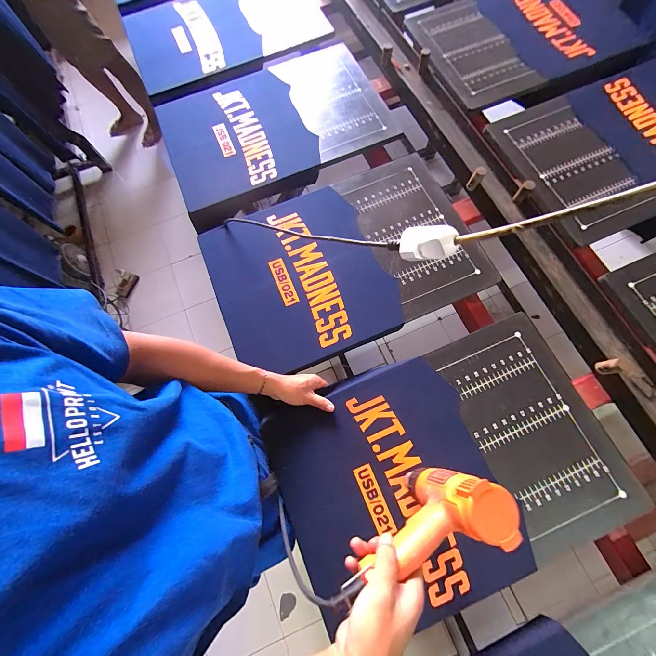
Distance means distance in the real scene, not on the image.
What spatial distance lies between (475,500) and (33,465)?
39.0 cm

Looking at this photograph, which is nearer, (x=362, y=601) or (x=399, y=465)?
(x=362, y=601)

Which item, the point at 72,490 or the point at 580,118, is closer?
the point at 72,490

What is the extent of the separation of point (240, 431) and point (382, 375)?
296 millimetres

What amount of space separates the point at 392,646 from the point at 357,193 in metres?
0.778

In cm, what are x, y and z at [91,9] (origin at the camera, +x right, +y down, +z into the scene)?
(-131.1, -176.9, 159.5)

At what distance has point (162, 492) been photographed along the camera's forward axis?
0.898ft

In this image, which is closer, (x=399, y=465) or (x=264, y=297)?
(x=399, y=465)

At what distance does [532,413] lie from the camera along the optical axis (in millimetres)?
559

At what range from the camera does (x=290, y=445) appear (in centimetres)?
57.0

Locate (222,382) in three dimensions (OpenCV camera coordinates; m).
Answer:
(-0.181, 0.094, 0.492)

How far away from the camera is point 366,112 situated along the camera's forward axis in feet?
2.669

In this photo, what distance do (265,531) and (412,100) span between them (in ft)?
4.077

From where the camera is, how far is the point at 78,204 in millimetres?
2048

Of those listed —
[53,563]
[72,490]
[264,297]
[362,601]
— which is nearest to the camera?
[53,563]

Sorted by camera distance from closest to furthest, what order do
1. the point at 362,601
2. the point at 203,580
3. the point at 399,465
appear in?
1. the point at 203,580
2. the point at 362,601
3. the point at 399,465

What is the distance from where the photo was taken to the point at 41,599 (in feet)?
0.540

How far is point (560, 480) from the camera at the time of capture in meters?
0.525

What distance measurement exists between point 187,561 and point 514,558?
0.535m

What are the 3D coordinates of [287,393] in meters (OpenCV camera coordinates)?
(-0.079, 0.127, 0.554)

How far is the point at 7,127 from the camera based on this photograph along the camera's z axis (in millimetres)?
1145

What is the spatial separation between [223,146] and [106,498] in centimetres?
90.2

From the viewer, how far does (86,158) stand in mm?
2002
